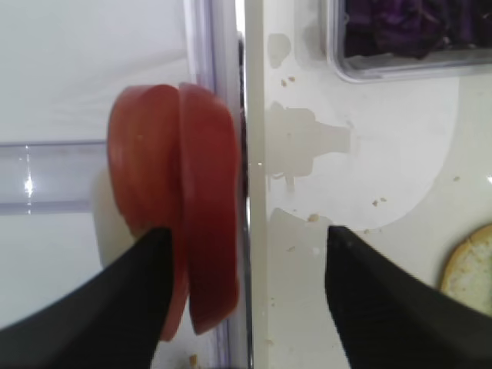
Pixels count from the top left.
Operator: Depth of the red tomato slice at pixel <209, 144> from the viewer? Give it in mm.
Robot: 107
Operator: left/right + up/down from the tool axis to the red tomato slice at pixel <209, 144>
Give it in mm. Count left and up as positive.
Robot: (+12, +37)
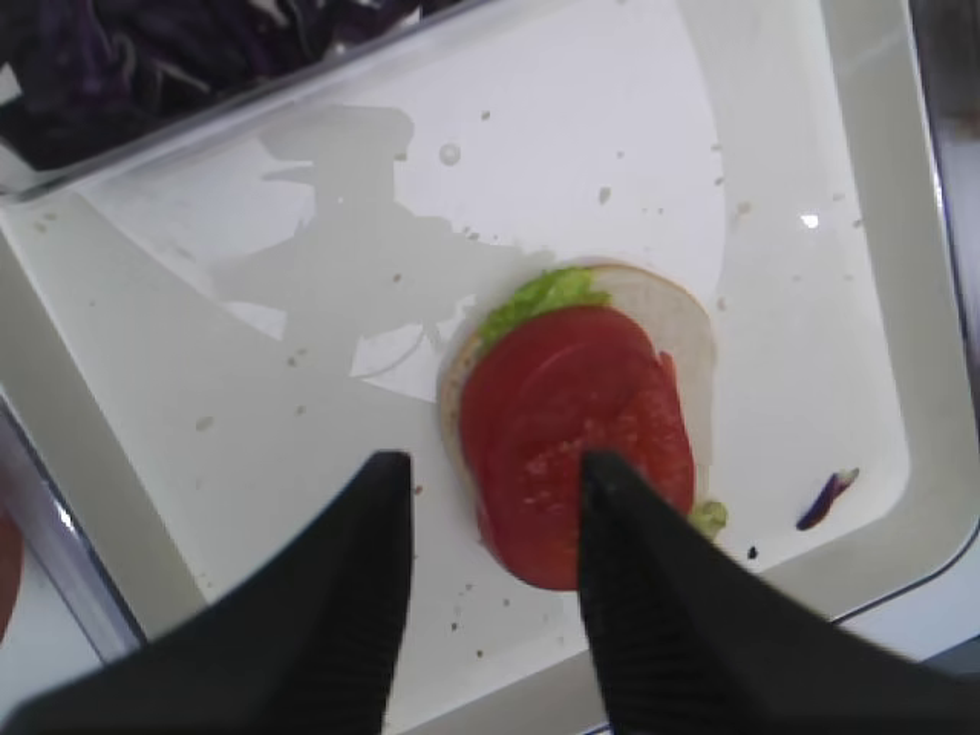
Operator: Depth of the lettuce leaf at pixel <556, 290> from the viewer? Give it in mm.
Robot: 208
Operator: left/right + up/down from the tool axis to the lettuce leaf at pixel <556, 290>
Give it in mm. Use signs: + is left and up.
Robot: (-18, +5)
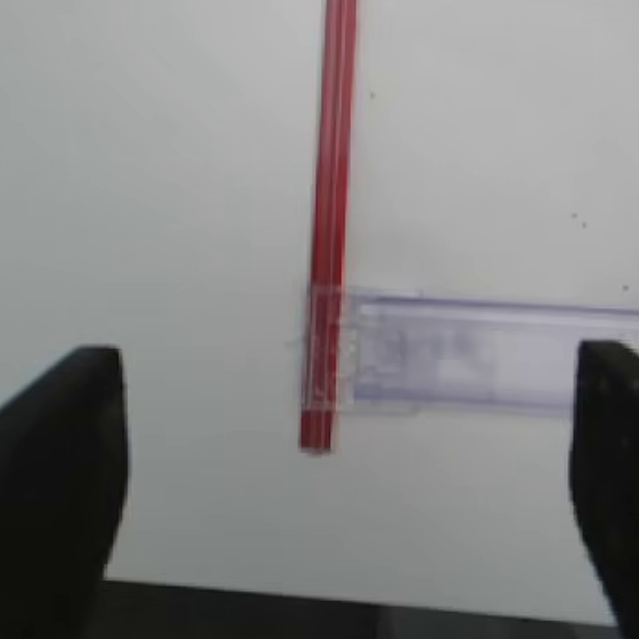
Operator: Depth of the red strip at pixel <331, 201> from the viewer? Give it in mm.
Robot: 289
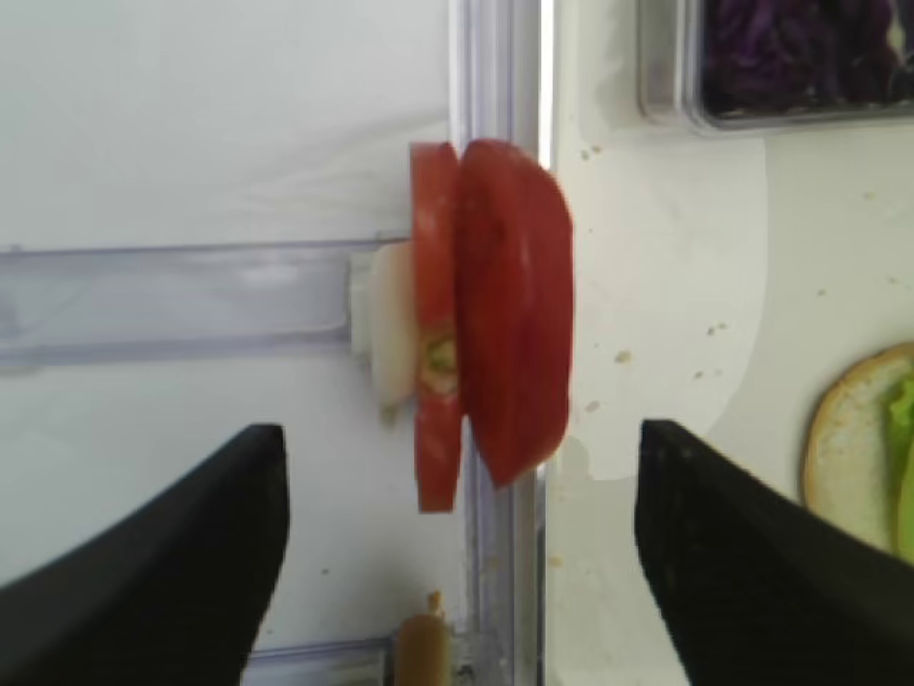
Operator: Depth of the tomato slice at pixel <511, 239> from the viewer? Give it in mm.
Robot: 153
